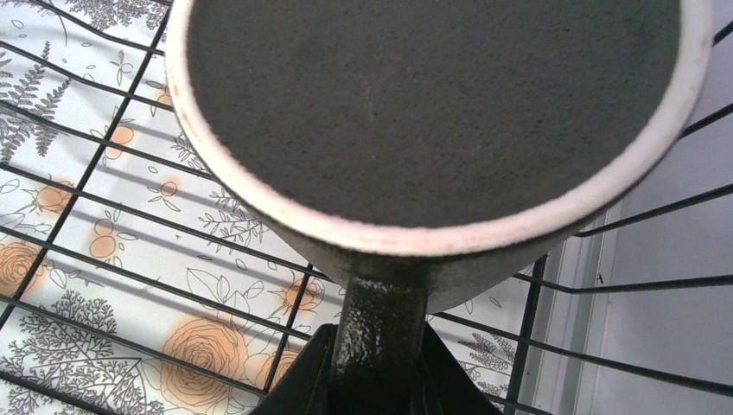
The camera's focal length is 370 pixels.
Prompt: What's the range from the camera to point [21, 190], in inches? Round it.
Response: Point [21, 190] sits 8 in from the camera.

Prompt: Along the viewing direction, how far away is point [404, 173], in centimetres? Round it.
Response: Relative to the camera, point [404, 173] sits at a depth of 5 cm.

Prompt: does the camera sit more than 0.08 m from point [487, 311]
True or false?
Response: True

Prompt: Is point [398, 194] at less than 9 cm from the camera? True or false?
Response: True

